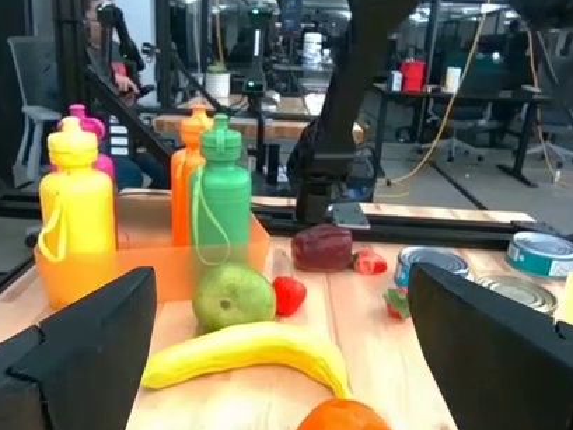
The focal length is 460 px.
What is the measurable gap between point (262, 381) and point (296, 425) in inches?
2.09

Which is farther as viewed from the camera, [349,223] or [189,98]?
[189,98]

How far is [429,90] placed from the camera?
151.90 inches

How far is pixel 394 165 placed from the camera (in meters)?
4.26

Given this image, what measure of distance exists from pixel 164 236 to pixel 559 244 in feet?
1.82

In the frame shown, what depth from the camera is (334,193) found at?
0.76m

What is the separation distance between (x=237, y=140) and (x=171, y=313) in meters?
0.20

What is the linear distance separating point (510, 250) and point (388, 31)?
354 millimetres

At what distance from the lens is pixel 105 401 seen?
0.252 feet

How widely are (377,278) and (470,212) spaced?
32.7 centimetres

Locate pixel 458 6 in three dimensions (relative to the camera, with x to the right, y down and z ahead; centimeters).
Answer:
(147.8, -180.1, 401.9)

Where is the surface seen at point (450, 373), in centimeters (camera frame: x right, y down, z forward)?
(3.2, 3.1, 9.3)

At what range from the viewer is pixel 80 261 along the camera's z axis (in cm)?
44.4

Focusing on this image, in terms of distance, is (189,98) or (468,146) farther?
(468,146)

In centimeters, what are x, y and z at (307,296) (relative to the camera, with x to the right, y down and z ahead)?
(2.3, 9.4, 53.6)

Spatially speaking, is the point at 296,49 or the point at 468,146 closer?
the point at 296,49

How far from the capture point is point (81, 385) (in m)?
0.07

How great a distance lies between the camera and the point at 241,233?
0.53 m

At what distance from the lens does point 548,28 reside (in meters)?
0.27

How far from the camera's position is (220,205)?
50.6 cm

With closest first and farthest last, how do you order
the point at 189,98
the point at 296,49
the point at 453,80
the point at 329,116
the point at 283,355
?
the point at 283,355
the point at 329,116
the point at 189,98
the point at 296,49
the point at 453,80

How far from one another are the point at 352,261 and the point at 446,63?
3766 mm

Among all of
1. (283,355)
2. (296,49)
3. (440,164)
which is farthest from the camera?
(440,164)
